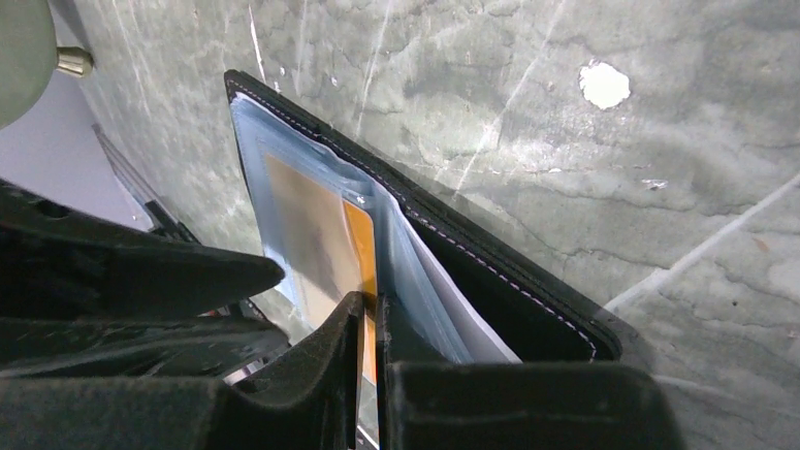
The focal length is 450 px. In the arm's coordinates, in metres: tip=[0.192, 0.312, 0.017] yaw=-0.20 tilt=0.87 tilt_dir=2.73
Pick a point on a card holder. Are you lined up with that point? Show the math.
Card holder: pixel (535, 310)
Where the gripper would land, going straight down: (393, 288)
Gap right in the image ≈ 0.052 m
Gap up in the image ≈ 0.036 m, after correcting for the viewing angle (in raw pixels, the point is below the landing spot)
Image right, in the arm's axes = (cos(yaw), sin(yaw)) = (cos(-0.20), sin(-0.20)) = (0.980, -0.199)
Image up, in the arm's axes = (-sin(yaw), cos(yaw)) = (0.199, 0.980)
Move = gap right × image right + gap up × image up = 0.052 × (0.980, -0.199) + 0.036 × (0.199, 0.980) = (0.058, 0.025) m
Goal = tip + move = (0.192, 0.312) + (0.058, 0.025) = (0.250, 0.337) m
Length of the move = √(0.058² + 0.025²) = 0.063 m
Lined up (within 0.02 m)? 0.063 ≥ 0.02, so no
